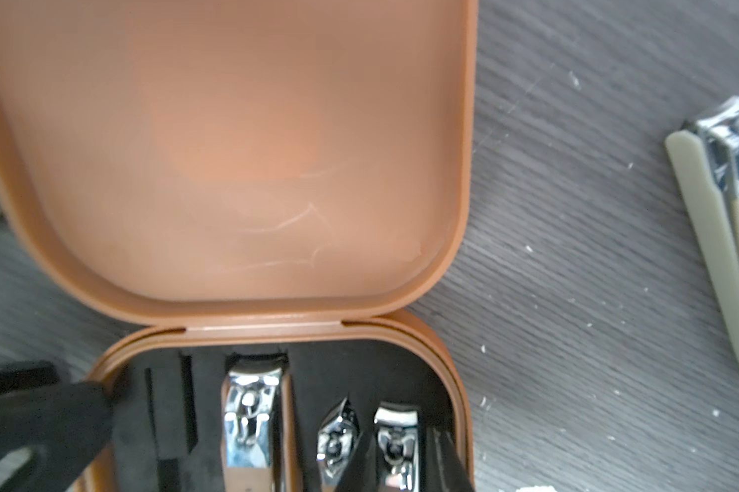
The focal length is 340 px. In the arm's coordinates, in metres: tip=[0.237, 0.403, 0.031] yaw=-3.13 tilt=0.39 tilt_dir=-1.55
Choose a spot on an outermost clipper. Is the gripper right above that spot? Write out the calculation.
Outermost clipper: pixel (396, 482)
Where the gripper would land: (418, 445)
Offset right in the picture ~ -0.006 m
Offset up in the picture ~ -0.005 m
Picture right, in the arm's axes = (cos(yaw), sin(yaw)) = (cos(-3.13), sin(-3.13)) = (-1.000, -0.012)
Picture up, in the arm's axes = (-sin(yaw), cos(yaw)) = (0.012, -1.000)
Move = offset right * picture right + offset up * picture up = -0.006 * (-1.000, -0.012) + (-0.005) * (0.012, -1.000) = (0.006, 0.005) m
Target = tip + move = (0.237, 0.403) + (0.006, 0.005) = (0.243, 0.408) m
Distance to move = sqrt(0.006**2 + 0.005**2) = 0.008 m
Lined up (within 0.02 m)? 0.008 < 0.02, so yes
